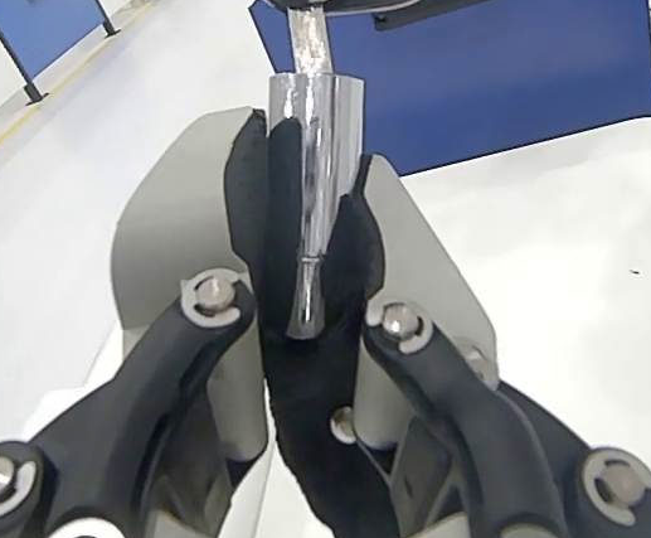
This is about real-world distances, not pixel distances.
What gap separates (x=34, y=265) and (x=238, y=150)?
7.749 ft

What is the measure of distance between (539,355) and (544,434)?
369 mm

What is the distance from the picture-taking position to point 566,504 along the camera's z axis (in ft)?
0.256

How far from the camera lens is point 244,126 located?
4.47 inches

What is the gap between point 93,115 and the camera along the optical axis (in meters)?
3.497

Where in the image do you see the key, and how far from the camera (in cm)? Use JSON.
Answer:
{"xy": [307, 40], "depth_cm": 11.7}

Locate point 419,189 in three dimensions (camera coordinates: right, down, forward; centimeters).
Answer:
(10.1, -8.5, 64.4)

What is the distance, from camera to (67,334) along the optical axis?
1.787m

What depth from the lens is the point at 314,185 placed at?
113mm

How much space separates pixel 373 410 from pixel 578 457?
0.028 m

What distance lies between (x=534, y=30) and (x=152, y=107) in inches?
114.74

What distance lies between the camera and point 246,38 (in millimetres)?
3613

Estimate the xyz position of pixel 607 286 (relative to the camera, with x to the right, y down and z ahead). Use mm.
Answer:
(210, 13, 457)

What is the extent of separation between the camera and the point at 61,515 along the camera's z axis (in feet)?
0.228

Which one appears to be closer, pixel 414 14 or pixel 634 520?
pixel 634 520

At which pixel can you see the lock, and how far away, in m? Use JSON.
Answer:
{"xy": [317, 124], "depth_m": 0.113}

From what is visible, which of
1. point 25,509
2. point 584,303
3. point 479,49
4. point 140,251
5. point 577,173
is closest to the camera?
point 25,509

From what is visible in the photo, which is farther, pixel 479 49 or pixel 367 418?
pixel 479 49

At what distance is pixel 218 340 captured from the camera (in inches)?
3.41
